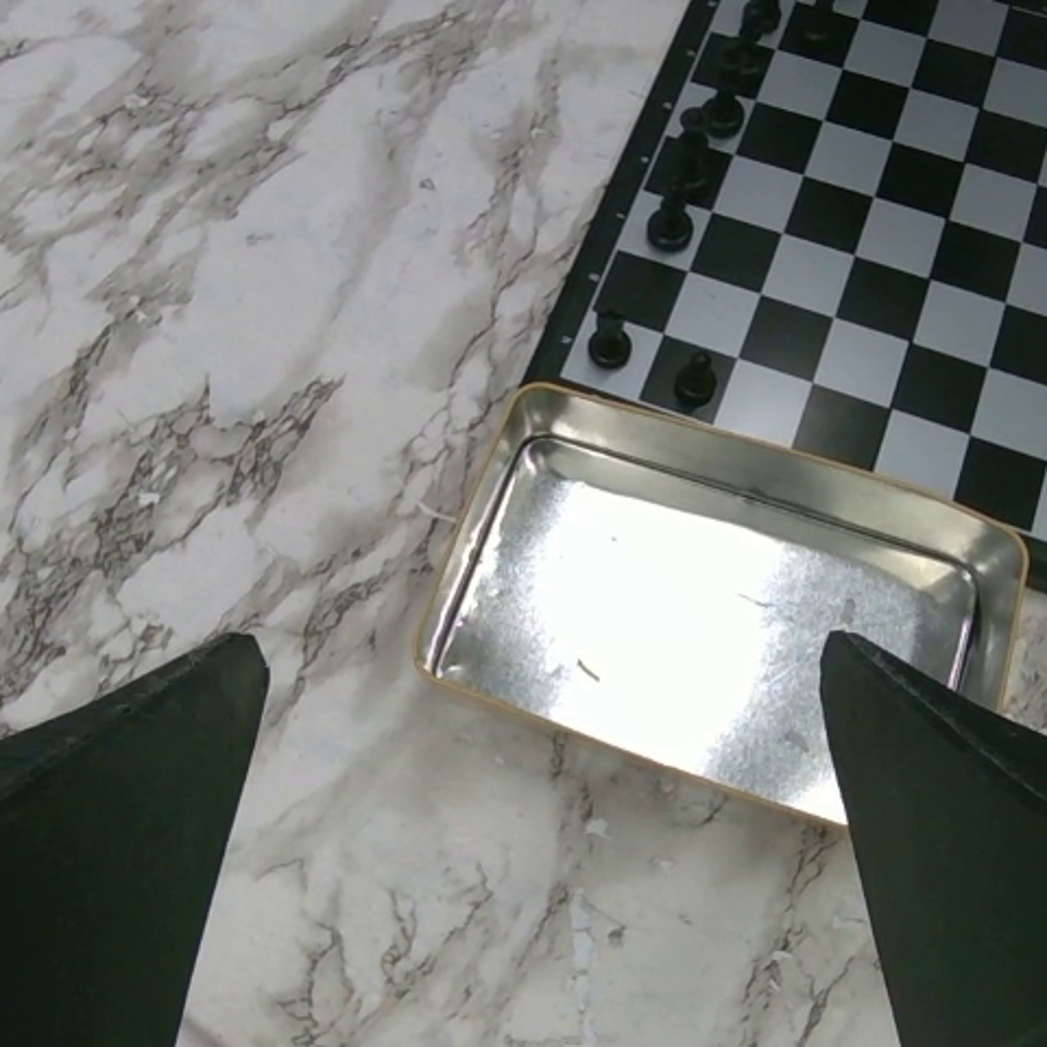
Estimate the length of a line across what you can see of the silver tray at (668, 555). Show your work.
Physical size ≈ 12.3 cm
Edges: (673, 766), (786, 450)
Size in pixels = √((786 − 673)² + (766 − 450)²) = 336 px
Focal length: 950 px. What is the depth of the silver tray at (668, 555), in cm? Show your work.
Depth = focal length × physical size / size in pixels = 950 × 12.3 / 336 = 34.8 cm
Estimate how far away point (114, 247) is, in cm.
42.2
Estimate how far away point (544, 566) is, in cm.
37.0
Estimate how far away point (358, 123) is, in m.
0.442
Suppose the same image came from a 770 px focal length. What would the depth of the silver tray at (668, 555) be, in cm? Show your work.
Depth = focal length × physical size / size in pixels = 770 × 12.3 / 336 = 28.2 cm
